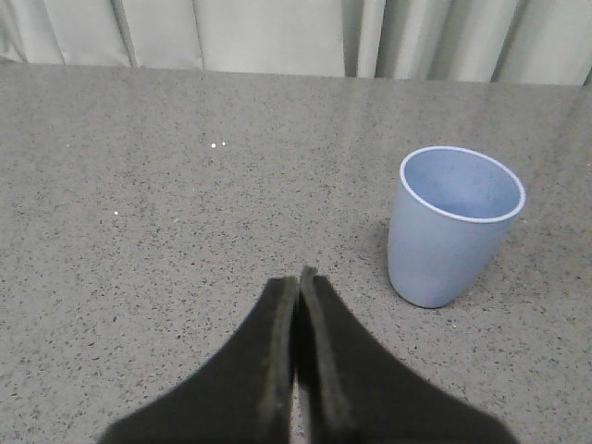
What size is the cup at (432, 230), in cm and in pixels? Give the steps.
Real span ≈ 11.7 cm
Edge pixels: (395, 289), (482, 154)
Span in the image = √((482 - 395)² + (289 - 154)²) = 161 px
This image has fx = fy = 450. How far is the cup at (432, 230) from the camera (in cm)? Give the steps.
Depth = focal length × real span / span in the image = 450 × 11.7 / 161 = 32.7 cm
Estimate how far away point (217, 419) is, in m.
0.060
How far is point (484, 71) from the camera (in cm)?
65.4
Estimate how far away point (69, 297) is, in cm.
33.3
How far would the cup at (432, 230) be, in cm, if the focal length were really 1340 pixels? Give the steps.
Depth = focal length × real span / span in the image = 1340 × 11.7 / 161 = 97.4 cm
